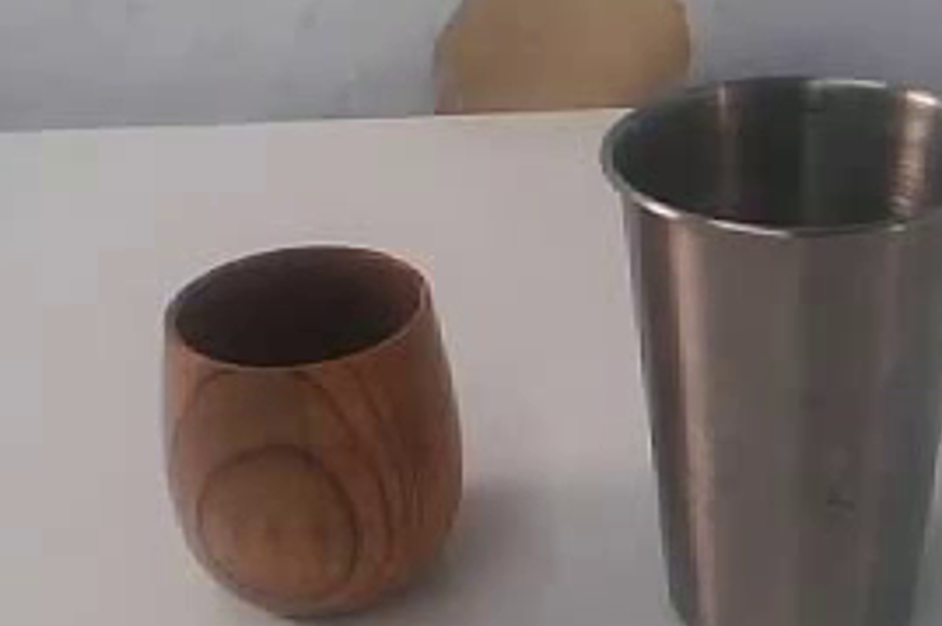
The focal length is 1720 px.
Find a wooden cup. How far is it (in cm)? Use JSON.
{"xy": [306, 375], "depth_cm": 37.8}
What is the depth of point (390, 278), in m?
0.43
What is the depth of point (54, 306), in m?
0.58
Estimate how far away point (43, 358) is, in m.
0.55
